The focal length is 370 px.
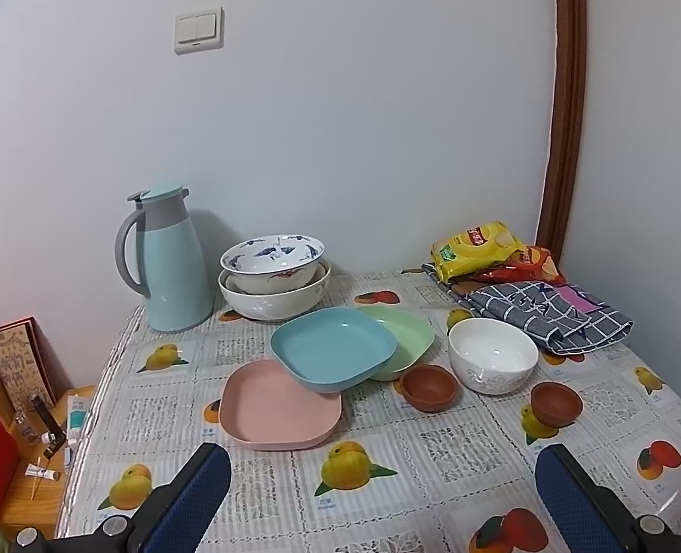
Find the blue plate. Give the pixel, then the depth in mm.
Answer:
(333,349), 469 mm

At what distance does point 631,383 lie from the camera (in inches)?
16.14

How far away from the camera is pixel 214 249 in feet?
2.29

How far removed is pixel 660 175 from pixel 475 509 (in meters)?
0.69

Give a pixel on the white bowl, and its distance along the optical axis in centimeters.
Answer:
(493,355), 47.0 centimeters

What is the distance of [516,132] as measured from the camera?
0.74 metres

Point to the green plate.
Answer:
(405, 331)

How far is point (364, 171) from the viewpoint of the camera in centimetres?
71.1

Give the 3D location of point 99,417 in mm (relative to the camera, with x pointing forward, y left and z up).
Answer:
(394, 336, -170)

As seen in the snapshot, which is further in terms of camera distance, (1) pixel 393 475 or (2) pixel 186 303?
(2) pixel 186 303

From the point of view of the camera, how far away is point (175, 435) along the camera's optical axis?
376mm

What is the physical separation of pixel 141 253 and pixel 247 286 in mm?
188

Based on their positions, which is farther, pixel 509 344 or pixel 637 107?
pixel 637 107

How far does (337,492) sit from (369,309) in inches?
12.32

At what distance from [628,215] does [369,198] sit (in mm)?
557

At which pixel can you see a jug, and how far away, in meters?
(169, 268), 0.550 meters

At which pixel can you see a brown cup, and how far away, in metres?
(429, 386), 0.433 metres

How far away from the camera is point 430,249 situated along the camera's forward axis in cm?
80.6

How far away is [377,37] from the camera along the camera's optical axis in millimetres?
603

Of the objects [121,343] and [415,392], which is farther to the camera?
[121,343]

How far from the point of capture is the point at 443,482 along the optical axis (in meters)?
0.31

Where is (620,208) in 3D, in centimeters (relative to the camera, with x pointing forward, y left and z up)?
(61.7, -58.9, 17.9)

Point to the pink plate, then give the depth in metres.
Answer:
(281, 411), 0.408 metres
